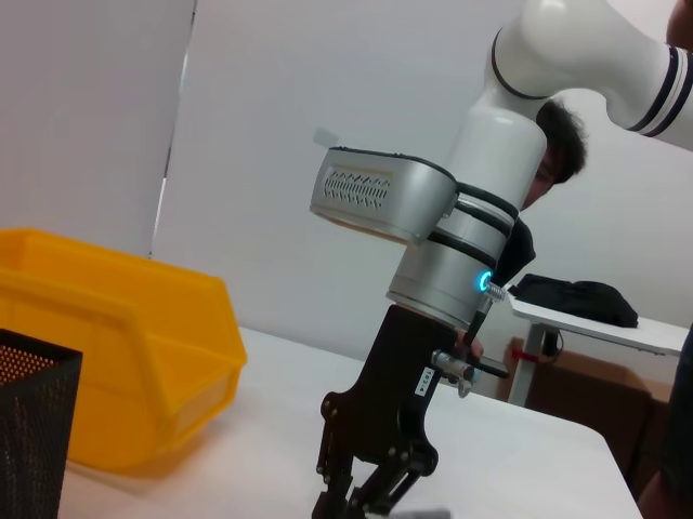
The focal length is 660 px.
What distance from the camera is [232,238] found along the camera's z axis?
86.6 cm

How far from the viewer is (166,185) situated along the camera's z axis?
86.9 centimetres

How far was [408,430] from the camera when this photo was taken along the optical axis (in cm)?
38.6

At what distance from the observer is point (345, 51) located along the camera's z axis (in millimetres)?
821

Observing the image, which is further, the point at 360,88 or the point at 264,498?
the point at 360,88

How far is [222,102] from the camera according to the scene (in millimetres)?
847

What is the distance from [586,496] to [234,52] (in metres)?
0.639

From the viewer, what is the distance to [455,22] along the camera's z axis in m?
0.800

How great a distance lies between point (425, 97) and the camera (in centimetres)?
81.5

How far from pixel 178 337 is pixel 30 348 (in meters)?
0.204

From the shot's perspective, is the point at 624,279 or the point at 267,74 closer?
the point at 267,74

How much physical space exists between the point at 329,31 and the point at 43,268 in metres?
0.454

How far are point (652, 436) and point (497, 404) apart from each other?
214.4 centimetres

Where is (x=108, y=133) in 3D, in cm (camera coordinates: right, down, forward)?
(-25.1, -14.1, 72.3)

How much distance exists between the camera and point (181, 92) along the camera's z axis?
2.795 ft

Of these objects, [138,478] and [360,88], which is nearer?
[138,478]

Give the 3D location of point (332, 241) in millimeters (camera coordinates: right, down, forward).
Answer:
(-8, -27, 847)

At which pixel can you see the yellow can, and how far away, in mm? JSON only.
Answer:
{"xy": [129, 357], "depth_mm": 417}
